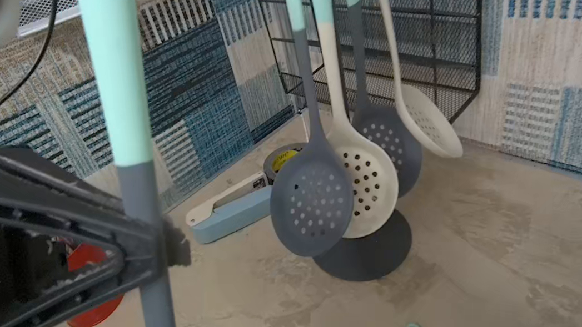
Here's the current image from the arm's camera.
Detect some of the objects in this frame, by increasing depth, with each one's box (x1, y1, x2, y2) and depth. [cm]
- black utensil stand: [314, 209, 412, 281]; 49.4 cm
- yellow tape roll: [263, 143, 305, 182]; 68.5 cm

